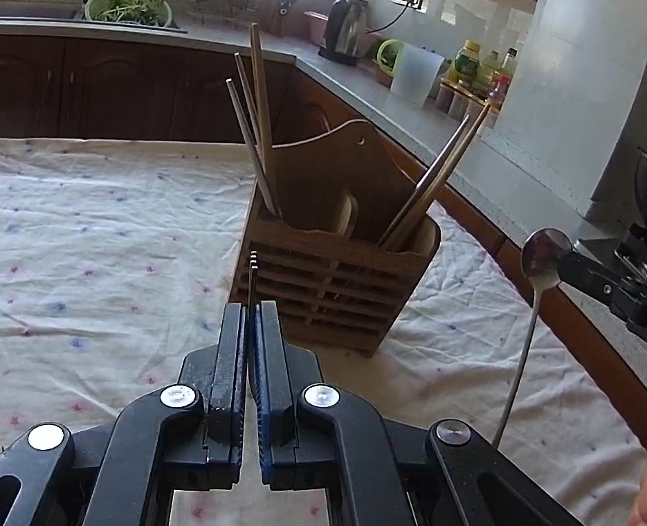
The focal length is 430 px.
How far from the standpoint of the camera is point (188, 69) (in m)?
1.129

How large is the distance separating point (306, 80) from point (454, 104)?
0.455 meters

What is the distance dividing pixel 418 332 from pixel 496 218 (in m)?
0.338

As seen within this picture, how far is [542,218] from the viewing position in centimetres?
71.5

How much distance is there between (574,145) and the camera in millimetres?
831

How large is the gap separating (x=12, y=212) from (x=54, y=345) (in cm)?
18.9

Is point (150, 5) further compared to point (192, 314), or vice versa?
point (150, 5)

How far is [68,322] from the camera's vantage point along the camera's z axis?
29.7 cm

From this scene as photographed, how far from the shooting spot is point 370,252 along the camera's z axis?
321 millimetres

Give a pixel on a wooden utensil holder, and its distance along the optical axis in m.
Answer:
(335, 284), 0.340 m

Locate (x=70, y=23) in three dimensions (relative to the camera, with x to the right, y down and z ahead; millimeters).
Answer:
(-693, -665, 902)

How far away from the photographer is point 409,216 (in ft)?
1.160

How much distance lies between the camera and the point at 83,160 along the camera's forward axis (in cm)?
46.8

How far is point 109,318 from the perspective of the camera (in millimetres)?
319

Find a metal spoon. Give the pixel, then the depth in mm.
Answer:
(543,257), 238 mm

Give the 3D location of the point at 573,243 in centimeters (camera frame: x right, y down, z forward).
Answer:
(43.6, -1.7, 64.7)

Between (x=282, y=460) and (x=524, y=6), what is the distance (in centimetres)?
146.6

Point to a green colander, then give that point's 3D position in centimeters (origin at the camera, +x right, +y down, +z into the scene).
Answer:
[128,7], at (-62.3, -84.0, 112.1)

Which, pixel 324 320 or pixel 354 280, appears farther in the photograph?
pixel 324 320

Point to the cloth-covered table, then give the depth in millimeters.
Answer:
[24, 236], 345 millimeters

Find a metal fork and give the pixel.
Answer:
(250, 281)
